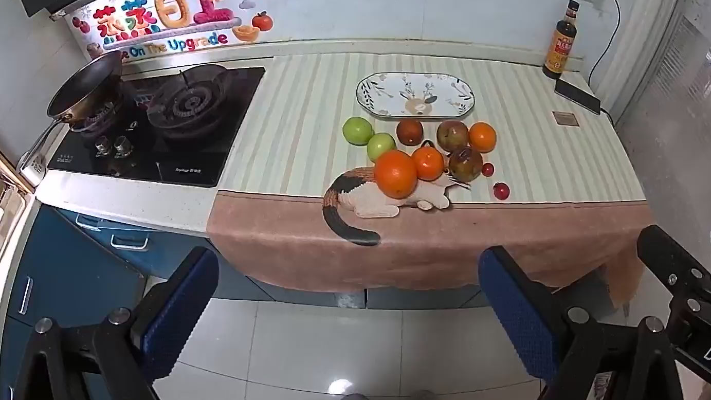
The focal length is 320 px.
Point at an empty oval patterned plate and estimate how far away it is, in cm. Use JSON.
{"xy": [415, 95], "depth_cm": 73.2}
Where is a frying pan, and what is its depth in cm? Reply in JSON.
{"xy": [86, 87], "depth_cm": 76.8}
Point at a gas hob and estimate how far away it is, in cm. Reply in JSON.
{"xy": [160, 125], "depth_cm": 68.1}
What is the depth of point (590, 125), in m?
0.654
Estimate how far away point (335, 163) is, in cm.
62.9
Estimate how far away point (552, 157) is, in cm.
59.9
